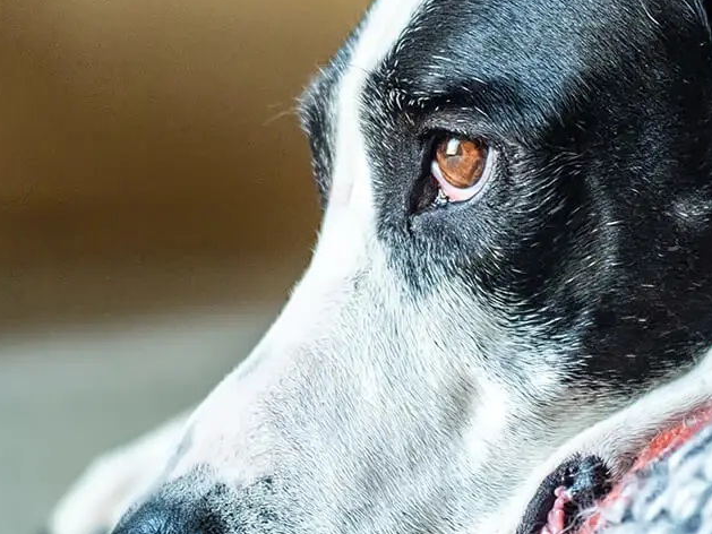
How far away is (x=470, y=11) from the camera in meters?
0.98

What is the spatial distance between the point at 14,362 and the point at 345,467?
1213 millimetres

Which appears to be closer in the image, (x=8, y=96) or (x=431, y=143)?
(x=431, y=143)

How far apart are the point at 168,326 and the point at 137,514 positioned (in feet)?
4.21

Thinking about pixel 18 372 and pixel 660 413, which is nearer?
pixel 660 413

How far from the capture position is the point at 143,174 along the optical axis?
2693 mm

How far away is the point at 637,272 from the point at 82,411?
1.05 metres

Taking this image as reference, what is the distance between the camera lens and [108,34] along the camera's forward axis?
265 cm

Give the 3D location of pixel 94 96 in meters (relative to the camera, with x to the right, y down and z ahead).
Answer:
(-0.35, -0.23, 2.66)

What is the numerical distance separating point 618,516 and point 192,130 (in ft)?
6.35

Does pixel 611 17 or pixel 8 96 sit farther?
pixel 8 96

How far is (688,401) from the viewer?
0.95m

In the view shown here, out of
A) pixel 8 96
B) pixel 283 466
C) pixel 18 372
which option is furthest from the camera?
pixel 8 96

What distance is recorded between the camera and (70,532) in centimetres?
143

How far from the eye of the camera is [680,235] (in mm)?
941

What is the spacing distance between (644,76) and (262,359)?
240mm

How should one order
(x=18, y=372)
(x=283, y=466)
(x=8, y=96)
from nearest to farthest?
(x=283, y=466), (x=18, y=372), (x=8, y=96)

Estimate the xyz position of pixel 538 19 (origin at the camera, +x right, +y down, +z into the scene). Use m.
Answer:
(0.09, -0.12, 0.96)

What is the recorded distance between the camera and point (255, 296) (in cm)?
240

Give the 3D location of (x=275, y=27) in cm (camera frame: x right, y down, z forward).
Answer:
(-11, -32, 266)

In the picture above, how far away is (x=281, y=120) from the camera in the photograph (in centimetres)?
252

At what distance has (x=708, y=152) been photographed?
3.10ft

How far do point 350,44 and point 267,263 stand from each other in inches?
62.5
